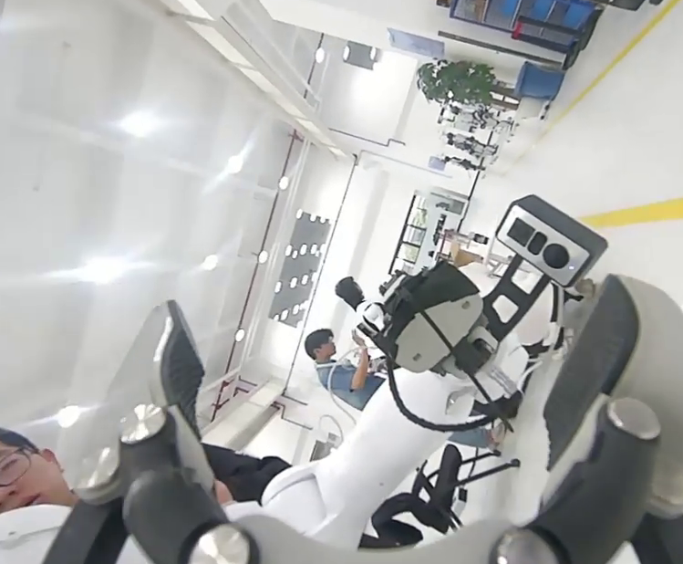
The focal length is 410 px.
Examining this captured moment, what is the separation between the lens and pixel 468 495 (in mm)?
3278

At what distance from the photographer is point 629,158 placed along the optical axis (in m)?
2.360

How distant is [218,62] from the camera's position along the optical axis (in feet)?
19.619

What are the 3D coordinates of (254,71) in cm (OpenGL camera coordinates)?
(-122.9, 309.3, -603.4)

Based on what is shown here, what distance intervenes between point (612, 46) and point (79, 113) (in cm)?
530.4

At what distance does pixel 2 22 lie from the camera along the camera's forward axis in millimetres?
3867

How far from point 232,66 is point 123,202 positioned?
262.2cm

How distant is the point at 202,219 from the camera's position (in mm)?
6621

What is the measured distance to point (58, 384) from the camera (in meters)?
5.339

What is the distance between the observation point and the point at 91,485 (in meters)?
0.076

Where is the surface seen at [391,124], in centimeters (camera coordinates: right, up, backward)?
(98.1, 293.9, -745.9)

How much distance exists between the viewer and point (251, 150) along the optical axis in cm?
712.0

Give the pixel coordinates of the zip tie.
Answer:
[463, 362]

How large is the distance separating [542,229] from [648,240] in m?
2.131

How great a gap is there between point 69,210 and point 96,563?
561.8 cm

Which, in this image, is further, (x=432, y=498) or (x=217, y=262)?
(x=217, y=262)

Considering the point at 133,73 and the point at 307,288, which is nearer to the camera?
the point at 133,73

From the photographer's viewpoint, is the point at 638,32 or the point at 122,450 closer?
the point at 122,450
